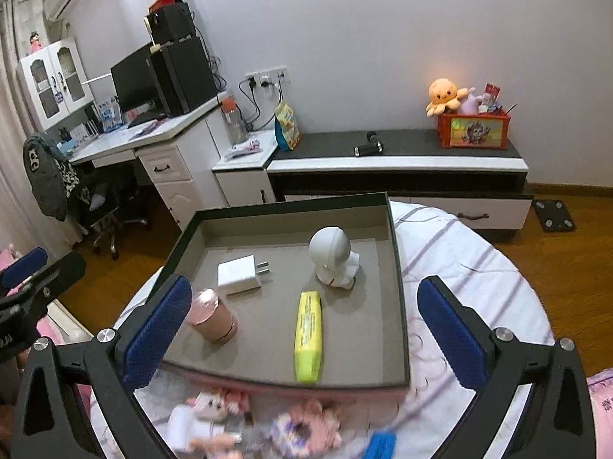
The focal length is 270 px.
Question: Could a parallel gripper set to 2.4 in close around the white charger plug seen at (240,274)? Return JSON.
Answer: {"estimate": true}

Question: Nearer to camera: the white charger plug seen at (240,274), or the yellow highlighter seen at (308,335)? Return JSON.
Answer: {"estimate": "yellow highlighter"}

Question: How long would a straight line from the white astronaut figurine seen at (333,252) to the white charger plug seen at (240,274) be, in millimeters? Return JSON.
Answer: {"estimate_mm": 123}

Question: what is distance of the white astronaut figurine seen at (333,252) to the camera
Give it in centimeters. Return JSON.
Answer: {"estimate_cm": 26.6}

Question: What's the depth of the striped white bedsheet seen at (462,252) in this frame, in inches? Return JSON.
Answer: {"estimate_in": 11.3}

